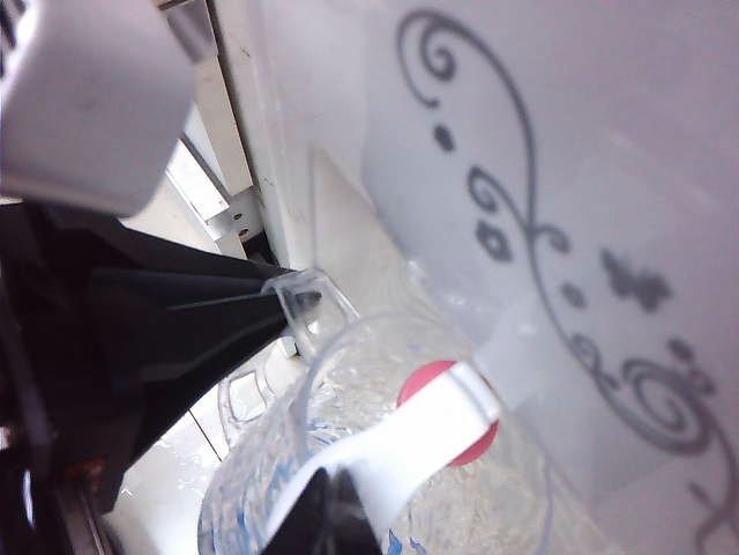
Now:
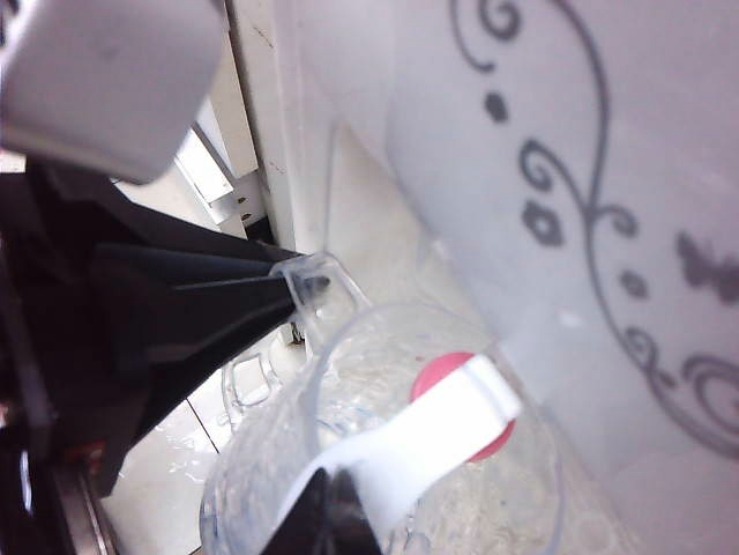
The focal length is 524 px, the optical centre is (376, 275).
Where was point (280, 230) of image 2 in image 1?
[276, 245]
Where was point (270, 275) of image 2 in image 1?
[262, 292]
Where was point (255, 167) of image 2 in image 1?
[250, 183]
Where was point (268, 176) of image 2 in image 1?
[263, 192]
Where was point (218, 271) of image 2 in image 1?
[206, 288]
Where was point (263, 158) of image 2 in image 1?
[258, 175]
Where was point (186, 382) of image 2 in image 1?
[179, 400]
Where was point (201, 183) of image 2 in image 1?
[197, 201]
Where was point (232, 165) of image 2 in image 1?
[227, 183]
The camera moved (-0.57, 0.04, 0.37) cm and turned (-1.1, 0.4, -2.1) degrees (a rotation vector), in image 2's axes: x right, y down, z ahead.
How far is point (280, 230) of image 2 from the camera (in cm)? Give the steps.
Match in image 1: (276, 245)
Lens distortion: small
With the camera's turn undone = (276, 245) rotated by (1.1, -0.4, 2.1) degrees = (273, 231)
Shift in x = 273 - 280 = -7 px, too small to triangulate
Depth: about 50.5 cm
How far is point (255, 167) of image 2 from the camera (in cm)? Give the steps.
Match in image 1: (250, 183)
Lens distortion: small
With the camera's turn undone = (250, 183) rotated by (1.1, -0.4, 2.1) degrees = (249, 168)
Shift in x = 249 - 255 = -6 px, too small to triangulate
Depth: about 39.3 cm
